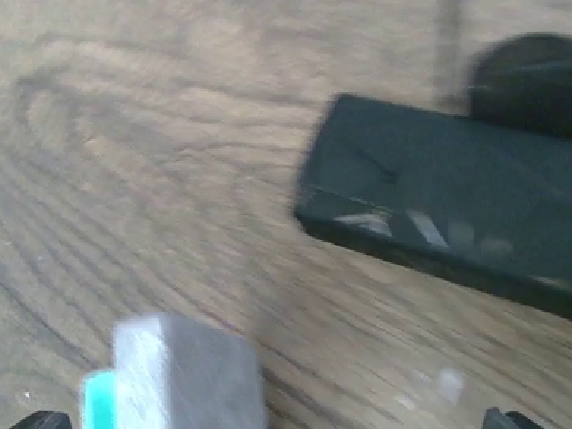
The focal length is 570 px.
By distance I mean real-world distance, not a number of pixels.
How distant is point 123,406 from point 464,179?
0.131m

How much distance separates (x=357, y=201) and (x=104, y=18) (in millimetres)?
218

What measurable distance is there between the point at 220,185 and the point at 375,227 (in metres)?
0.091

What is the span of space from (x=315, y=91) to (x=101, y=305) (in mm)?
143

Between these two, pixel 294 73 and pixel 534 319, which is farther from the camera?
pixel 294 73

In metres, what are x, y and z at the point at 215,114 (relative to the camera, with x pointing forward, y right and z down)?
(0.286, -0.035, -0.049)

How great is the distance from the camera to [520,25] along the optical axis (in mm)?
253

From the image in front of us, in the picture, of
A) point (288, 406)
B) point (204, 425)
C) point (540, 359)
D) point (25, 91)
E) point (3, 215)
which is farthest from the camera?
point (25, 91)

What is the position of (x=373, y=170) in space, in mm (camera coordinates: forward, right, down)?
(209, 32, -16)

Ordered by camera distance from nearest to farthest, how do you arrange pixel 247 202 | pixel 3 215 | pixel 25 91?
pixel 247 202 < pixel 3 215 < pixel 25 91

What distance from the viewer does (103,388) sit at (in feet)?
0.556

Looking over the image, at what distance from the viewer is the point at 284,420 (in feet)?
0.721

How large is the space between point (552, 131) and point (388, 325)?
3.72 inches

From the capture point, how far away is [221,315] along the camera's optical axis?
245 millimetres

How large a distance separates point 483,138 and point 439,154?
16mm

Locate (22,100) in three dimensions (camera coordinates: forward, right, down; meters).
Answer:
(0.337, -0.157, -0.068)

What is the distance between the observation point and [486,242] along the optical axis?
0.190 m

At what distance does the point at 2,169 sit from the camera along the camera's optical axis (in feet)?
1.051

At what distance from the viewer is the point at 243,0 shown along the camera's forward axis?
310 millimetres

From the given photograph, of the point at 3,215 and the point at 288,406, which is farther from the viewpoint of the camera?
the point at 3,215

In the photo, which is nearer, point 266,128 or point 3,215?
point 266,128

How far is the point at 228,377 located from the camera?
18.3 cm

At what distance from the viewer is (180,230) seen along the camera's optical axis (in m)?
0.267
